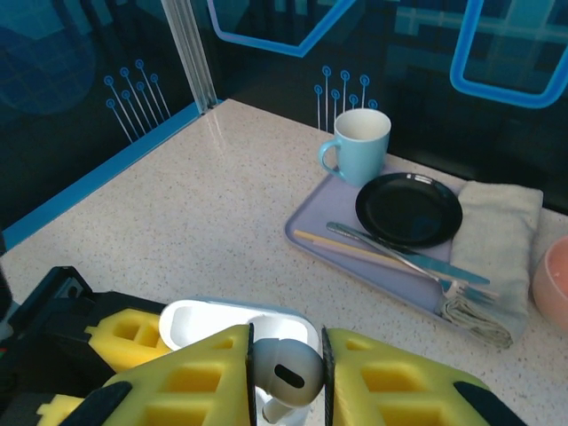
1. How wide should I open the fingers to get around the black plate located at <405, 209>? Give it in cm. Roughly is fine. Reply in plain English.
15 centimeters or so.
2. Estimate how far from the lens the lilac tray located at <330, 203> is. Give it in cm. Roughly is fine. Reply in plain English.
It's about 56 centimeters away.
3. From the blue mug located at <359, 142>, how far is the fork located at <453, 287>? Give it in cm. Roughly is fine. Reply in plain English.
Looks like 23 centimeters.
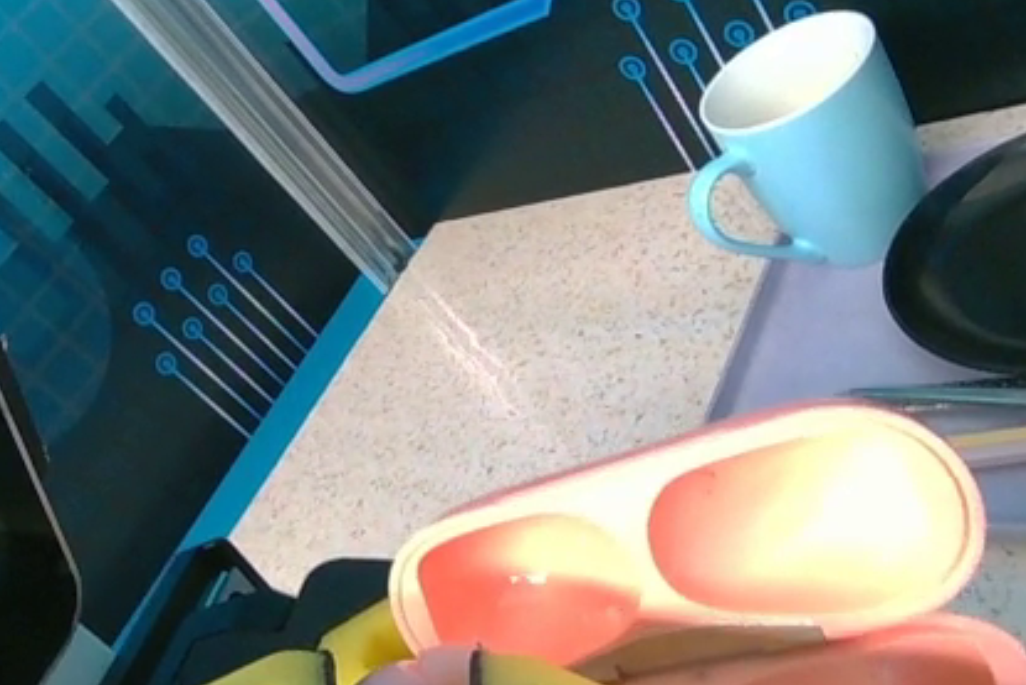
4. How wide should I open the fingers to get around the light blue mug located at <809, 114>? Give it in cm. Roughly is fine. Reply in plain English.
10 centimeters or so.
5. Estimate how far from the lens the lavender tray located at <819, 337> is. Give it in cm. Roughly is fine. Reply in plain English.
It's about 47 centimeters away.
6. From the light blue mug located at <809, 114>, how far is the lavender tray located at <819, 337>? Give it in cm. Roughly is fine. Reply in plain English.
Looks like 11 centimeters.
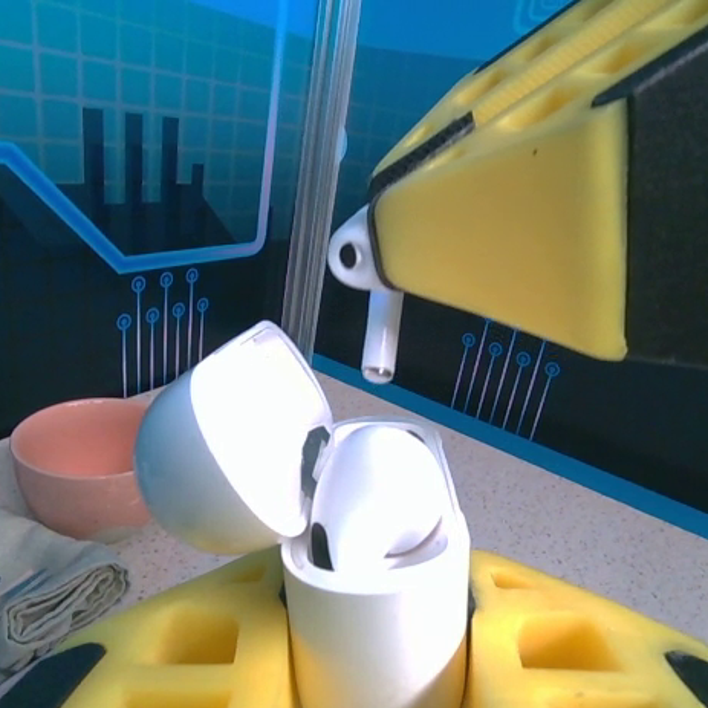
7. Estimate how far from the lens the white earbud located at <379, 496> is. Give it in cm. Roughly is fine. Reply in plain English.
It's about 7 centimeters away.
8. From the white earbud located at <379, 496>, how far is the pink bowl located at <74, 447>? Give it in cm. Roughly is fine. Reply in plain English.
Looks like 48 centimeters.
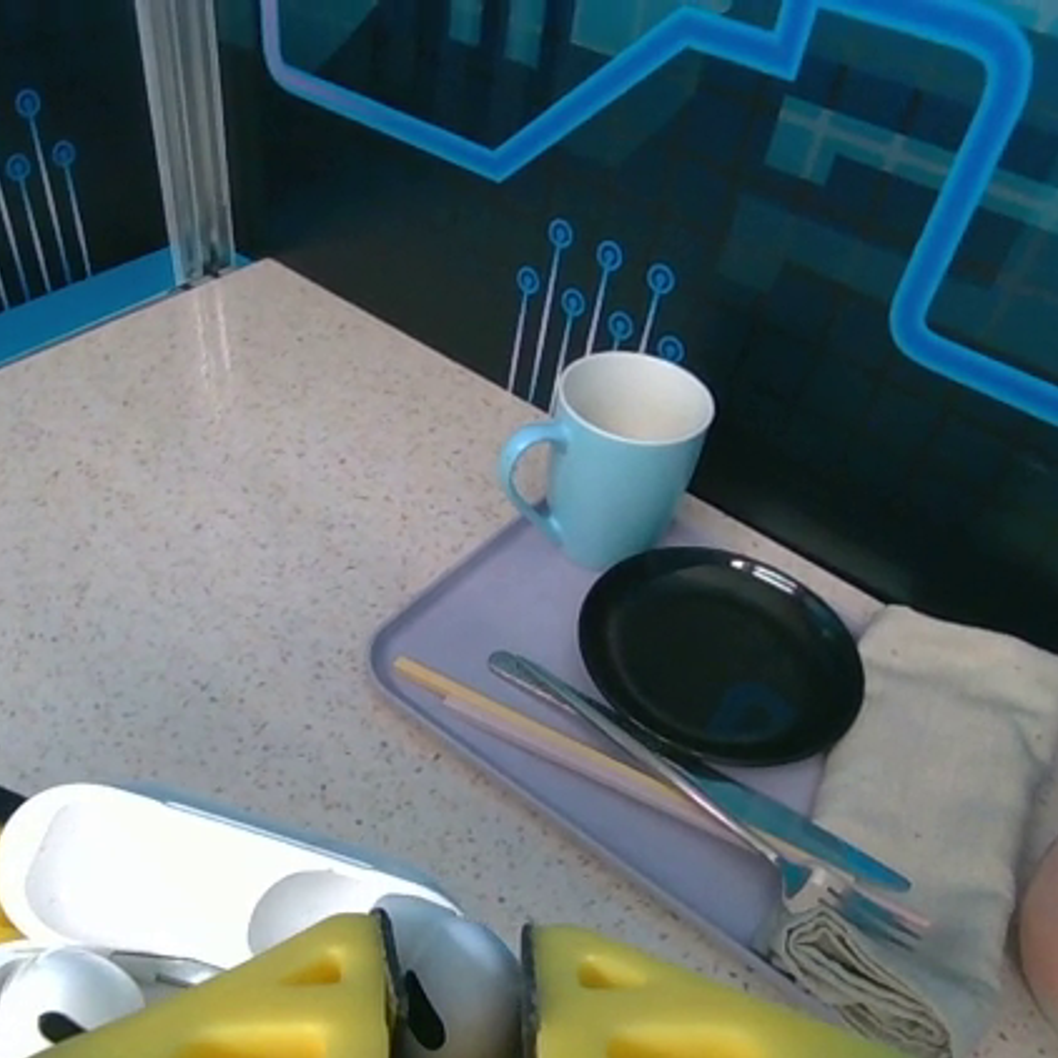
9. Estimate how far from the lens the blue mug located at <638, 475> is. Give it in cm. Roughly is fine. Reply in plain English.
It's about 51 centimeters away.
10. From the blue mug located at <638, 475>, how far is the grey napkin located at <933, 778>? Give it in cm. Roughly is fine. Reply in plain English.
Looks like 21 centimeters.
